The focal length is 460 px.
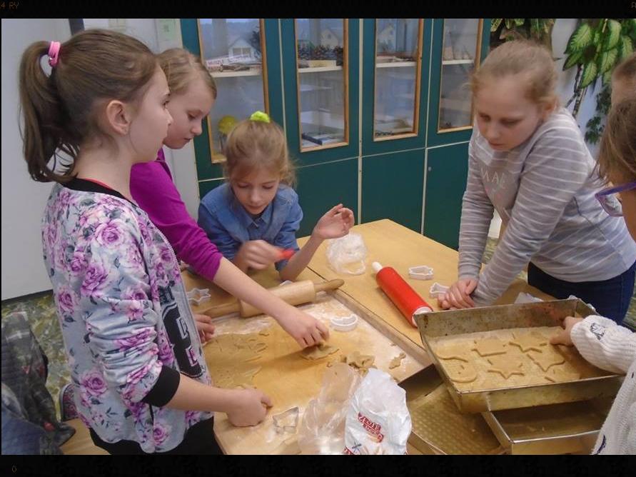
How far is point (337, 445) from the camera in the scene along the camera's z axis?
0.67m

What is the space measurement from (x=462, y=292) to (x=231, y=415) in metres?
0.58

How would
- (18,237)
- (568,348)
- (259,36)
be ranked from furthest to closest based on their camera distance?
1. (18,237)
2. (259,36)
3. (568,348)

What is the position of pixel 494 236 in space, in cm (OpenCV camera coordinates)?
(111, -1, 288)

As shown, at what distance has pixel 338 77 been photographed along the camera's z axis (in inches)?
85.3

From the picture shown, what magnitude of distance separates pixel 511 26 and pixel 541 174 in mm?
1918

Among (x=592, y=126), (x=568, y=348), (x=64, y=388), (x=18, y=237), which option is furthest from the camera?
(x=592, y=126)

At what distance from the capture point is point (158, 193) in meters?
0.93

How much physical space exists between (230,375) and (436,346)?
380 millimetres

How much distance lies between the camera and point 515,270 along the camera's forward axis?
3.27 feet

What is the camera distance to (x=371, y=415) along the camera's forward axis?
0.62 meters

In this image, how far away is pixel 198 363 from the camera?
781 mm

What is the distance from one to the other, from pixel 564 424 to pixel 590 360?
0.42ft

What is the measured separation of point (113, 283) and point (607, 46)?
3.13 meters

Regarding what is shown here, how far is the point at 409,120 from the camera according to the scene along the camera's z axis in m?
2.44

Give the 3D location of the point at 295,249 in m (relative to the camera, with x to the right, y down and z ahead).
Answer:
(-0.06, 0.03, 1.30)

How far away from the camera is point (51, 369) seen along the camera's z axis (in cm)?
191

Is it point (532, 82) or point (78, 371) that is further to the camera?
point (532, 82)

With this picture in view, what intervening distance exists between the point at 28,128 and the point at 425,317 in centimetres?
70

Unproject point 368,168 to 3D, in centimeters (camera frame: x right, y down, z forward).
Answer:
(25, -35, 231)

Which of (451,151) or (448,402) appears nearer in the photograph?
(448,402)

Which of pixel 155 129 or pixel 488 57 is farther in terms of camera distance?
pixel 488 57

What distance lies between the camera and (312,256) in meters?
1.25
